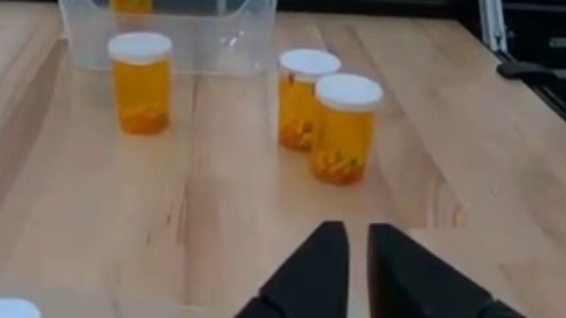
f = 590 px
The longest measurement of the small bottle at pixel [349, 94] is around 7.7 centimetres.
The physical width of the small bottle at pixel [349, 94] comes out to 3.8 centimetres.
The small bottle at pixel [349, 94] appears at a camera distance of 39.4 centimetres.
